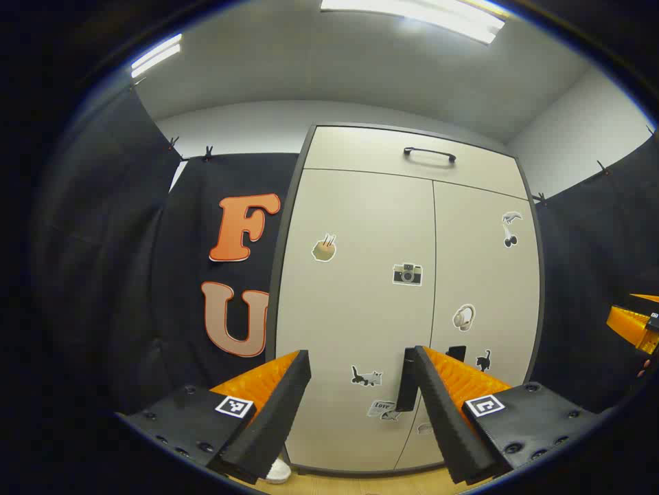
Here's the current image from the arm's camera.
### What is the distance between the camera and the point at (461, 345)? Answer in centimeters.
Around 28.0cm.

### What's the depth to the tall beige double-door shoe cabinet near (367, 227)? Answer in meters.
That's 0.363m.

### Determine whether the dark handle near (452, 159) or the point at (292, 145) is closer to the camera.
Going with the dark handle near (452, 159).

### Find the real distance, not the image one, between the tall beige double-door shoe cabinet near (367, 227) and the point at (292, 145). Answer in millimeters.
I get 1542mm.

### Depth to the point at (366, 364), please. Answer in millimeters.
Close to 299mm.

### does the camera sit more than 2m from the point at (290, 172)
No

